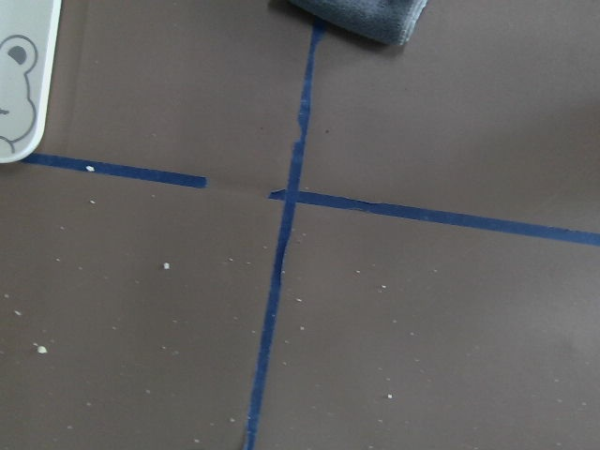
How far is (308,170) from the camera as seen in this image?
0.361 metres

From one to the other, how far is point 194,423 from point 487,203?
304 mm

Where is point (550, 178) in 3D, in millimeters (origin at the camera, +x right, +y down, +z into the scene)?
(204, -37, 353)

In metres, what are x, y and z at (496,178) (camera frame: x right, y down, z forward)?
(0.160, -0.037, 0.355)

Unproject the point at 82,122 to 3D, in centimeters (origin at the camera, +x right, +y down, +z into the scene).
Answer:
(-18.6, -8.6, 36.9)

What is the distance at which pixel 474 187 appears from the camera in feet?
1.167

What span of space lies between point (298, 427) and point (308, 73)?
295mm

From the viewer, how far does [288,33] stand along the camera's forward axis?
1.190ft

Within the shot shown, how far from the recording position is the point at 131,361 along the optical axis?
0.365m

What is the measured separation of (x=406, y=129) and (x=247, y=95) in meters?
0.135

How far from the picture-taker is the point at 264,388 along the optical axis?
360 mm

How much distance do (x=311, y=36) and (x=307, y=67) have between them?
0.026 meters

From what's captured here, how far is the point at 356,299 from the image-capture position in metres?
0.359

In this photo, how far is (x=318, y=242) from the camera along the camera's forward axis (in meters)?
0.360

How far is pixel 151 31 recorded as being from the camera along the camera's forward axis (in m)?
0.367

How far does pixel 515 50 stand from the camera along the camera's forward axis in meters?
0.356

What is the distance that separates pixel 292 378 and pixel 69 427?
0.194m

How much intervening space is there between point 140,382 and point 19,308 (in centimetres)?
12.2
